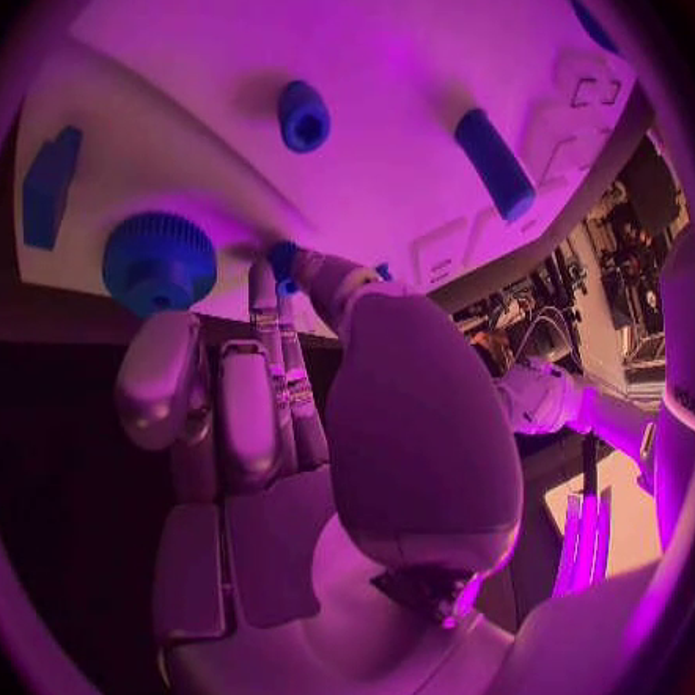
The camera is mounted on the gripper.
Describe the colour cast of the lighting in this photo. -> A strong purple-magenta light tints most of the scene.
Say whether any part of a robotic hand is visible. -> Yes, its fingers and thumb are visible.
Could you tell me how far apart the point at (159, 261) and the surface at (195, 294) really are? -> That's roughly 3 cm.
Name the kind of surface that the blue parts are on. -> A pale, smooth surface
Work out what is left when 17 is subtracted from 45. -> Subtracting 17 from 45 leaves 28.
